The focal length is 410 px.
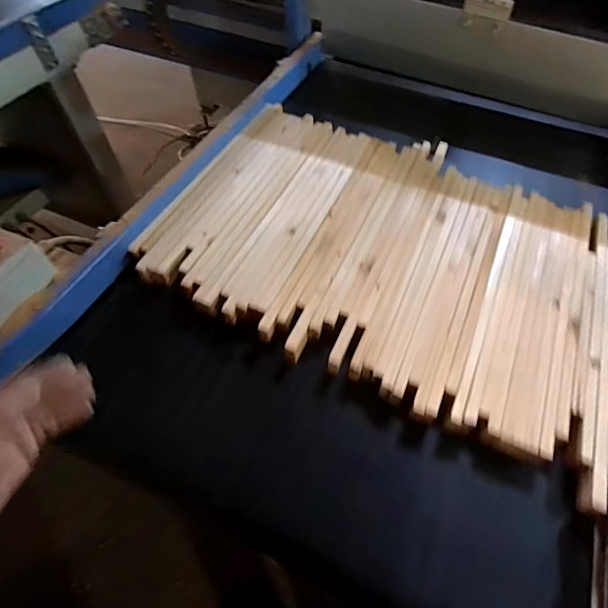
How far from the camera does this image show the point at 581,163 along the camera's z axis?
0.921 m

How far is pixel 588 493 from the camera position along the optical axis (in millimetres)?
484

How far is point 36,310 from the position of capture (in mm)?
635

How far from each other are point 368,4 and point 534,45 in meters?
0.447

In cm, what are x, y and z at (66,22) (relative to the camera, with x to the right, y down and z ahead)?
(-67.8, -81.7, 125.2)

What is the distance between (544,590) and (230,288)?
22.90 inches

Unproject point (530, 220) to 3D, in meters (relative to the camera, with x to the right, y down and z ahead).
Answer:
(0.429, -0.156, 0.729)

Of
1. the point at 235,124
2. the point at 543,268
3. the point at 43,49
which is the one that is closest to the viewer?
the point at 543,268

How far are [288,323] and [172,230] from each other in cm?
27.5

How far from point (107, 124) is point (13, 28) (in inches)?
30.94

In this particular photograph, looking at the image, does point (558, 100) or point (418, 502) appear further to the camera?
point (558, 100)

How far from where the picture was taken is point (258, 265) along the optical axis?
0.693m

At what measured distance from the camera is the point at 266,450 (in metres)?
0.585

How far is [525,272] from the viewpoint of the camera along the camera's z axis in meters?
0.665

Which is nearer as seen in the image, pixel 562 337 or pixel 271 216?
pixel 562 337

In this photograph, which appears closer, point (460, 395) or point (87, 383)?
point (87, 383)

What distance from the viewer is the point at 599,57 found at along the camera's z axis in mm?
901

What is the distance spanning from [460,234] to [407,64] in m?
0.740

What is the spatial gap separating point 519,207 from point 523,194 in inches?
1.72

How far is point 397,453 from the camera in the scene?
56.1 centimetres

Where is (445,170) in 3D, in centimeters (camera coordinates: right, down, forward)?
(29.6, -27.5, 81.6)

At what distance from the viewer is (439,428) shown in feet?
1.831

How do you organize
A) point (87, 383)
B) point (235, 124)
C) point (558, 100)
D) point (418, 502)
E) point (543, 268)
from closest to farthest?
point (87, 383), point (418, 502), point (543, 268), point (235, 124), point (558, 100)
